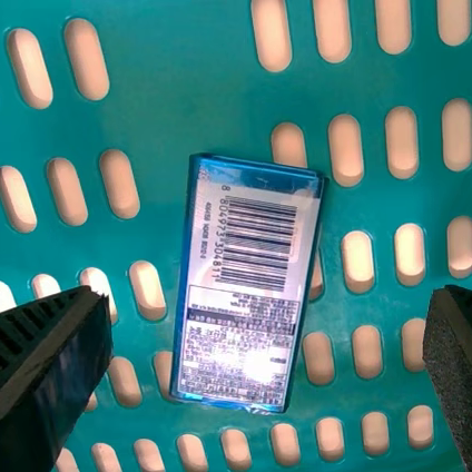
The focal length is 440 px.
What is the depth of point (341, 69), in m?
0.13
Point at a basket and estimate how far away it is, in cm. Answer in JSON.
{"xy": [462, 121], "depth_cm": 13.6}
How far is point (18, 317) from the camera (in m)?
0.10
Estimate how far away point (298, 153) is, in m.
0.14
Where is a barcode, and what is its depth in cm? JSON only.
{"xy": [259, 227], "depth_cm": 13.1}
